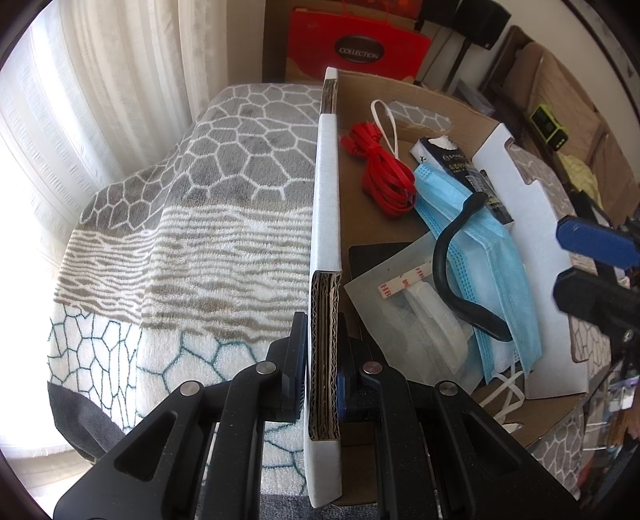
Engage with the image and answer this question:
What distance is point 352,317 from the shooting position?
0.12m

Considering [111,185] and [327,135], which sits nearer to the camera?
[327,135]

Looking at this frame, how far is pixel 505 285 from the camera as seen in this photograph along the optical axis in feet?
0.36

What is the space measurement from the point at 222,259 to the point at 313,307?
0.271 ft

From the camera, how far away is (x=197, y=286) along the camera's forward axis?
0.438 ft

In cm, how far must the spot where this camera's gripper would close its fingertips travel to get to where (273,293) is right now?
3.0

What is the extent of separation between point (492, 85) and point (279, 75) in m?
0.89

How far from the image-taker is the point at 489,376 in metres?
0.11

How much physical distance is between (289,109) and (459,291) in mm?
218

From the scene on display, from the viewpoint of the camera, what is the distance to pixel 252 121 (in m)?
0.20

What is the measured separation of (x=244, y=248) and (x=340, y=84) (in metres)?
0.15

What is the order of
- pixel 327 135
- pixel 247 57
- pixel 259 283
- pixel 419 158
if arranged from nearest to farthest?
pixel 327 135 → pixel 259 283 → pixel 419 158 → pixel 247 57

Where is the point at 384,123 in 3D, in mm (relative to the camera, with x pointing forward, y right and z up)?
(194, 60, 122)

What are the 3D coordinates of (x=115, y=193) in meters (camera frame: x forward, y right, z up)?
(0.205, -0.232, 0.075)

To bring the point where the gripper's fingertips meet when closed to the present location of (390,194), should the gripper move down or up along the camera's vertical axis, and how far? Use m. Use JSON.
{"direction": "up", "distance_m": 0.075}

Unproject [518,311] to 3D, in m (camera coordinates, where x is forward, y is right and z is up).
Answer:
(0.102, 0.113, -0.030)

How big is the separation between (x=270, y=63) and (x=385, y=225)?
55.0cm

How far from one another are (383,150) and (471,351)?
5.79 inches

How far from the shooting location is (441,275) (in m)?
0.11

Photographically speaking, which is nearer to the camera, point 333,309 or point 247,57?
point 333,309

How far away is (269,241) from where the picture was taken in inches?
5.95

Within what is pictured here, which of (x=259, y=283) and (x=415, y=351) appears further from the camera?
(x=259, y=283)

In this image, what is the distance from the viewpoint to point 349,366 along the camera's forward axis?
79 millimetres

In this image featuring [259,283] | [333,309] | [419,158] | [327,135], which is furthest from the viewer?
[419,158]

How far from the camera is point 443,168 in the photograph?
0.17m

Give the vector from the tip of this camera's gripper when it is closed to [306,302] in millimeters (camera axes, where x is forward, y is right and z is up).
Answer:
(7, -6, 10)

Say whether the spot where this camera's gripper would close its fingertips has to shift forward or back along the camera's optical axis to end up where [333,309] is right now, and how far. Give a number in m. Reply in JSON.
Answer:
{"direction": "back", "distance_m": 0.048}
